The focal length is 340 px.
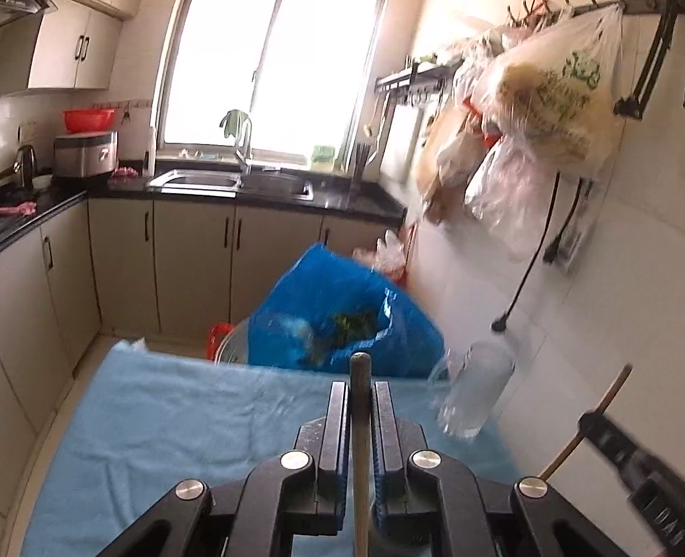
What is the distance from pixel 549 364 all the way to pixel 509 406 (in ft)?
0.499

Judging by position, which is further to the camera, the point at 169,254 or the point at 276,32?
the point at 276,32

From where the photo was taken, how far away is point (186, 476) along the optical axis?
1.159 ft

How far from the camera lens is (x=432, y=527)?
6.1 cm

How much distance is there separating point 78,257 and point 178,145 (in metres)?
0.915

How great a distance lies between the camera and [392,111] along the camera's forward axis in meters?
1.592

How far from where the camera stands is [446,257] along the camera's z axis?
41.50 inches

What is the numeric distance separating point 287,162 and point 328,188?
1.196 feet

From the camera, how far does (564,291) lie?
55.8 cm

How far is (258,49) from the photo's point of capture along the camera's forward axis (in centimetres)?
159.9

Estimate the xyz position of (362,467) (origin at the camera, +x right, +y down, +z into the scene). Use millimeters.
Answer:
(7, 70, 113)

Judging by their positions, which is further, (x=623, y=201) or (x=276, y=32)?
(x=276, y=32)

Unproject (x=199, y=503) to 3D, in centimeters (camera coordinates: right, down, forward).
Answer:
(-3.3, 4.9, 5.9)

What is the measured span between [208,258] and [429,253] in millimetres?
925

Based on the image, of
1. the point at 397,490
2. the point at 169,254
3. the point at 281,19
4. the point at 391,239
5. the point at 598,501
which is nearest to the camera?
the point at 397,490

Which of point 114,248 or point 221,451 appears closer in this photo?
point 221,451

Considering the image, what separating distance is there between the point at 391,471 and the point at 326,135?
2.014 meters

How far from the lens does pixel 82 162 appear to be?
3.593ft

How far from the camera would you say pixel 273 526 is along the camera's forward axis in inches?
2.15

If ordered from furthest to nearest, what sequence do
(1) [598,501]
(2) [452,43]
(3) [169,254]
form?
1. (3) [169,254]
2. (2) [452,43]
3. (1) [598,501]

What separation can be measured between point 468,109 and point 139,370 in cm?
89.4

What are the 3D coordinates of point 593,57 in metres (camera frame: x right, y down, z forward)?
(0.389, -0.368, 0.350)

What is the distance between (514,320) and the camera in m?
0.695
